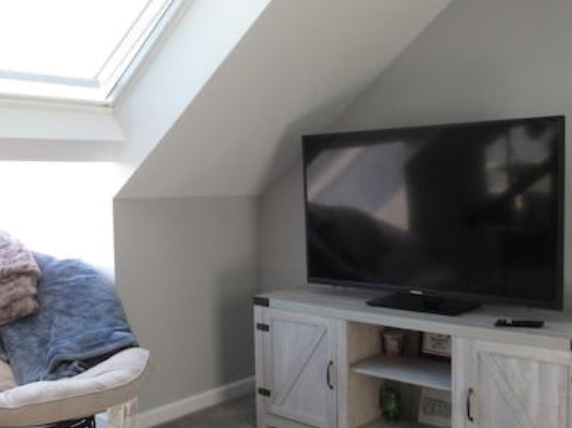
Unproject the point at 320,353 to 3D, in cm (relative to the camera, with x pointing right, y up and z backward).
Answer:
(15, -63, -315)

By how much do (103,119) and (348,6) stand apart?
3.97ft

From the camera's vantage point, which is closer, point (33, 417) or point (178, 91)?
point (33, 417)

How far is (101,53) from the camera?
10.2 ft

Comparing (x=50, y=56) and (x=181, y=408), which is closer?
(x=50, y=56)

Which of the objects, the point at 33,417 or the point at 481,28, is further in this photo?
the point at 481,28

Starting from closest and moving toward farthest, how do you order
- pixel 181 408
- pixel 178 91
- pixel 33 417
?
pixel 33 417
pixel 178 91
pixel 181 408

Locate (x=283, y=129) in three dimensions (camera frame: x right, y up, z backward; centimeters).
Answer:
(-1, 42, -356)

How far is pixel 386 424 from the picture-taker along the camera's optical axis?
10.6ft

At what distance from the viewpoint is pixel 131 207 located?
3418 mm

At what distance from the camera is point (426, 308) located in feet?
9.62

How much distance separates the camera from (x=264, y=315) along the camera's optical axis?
3.35 metres

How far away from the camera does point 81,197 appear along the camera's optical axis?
11.4 ft

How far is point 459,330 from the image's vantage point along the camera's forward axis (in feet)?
8.83

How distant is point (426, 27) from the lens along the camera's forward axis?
3.34 meters

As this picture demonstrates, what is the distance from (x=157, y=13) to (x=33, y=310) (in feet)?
4.62

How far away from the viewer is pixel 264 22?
2.71m

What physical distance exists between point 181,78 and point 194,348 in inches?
59.0

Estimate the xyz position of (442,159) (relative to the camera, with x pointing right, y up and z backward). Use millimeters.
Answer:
(628, 220, -2890)

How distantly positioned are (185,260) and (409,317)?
1.33m

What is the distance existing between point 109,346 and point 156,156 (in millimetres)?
878

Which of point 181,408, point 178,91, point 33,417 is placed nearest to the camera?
point 33,417

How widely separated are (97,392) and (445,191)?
1.56m
